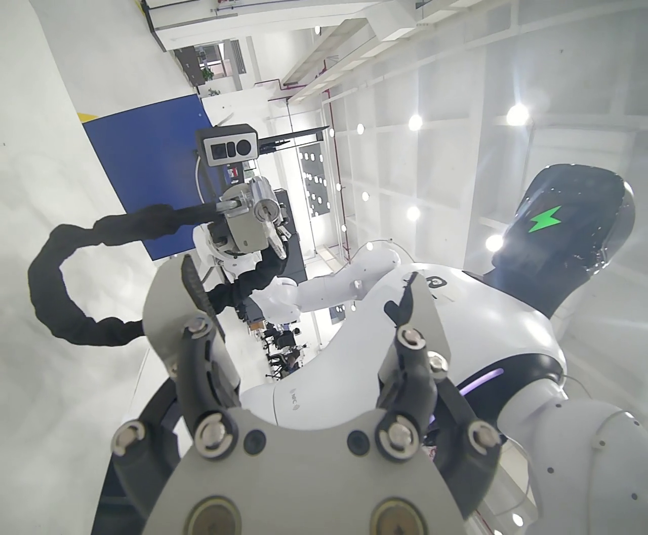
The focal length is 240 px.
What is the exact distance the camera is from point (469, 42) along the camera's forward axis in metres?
3.39

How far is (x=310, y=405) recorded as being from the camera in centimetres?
39.2

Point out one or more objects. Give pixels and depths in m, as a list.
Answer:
- lock (250,218): 0.200 m

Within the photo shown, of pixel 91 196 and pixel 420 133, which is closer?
pixel 91 196

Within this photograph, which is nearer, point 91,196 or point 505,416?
point 505,416

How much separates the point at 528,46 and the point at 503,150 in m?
1.40

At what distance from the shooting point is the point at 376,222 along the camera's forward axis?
665.2 centimetres

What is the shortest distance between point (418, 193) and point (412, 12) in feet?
10.00

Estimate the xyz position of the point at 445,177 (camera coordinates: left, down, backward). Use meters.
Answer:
(-2.578, -1.795, -4.507)

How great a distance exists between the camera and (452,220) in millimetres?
4658

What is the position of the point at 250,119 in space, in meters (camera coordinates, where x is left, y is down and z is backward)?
(1.565, -4.009, -6.277)

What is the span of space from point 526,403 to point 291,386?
342 millimetres

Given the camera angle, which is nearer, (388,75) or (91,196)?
(91,196)

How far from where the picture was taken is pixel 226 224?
22.4 cm

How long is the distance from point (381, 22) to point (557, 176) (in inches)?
217.53

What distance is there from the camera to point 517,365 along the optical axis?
0.953 feet

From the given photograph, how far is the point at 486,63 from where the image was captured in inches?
132.49

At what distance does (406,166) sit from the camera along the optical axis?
16.982 feet
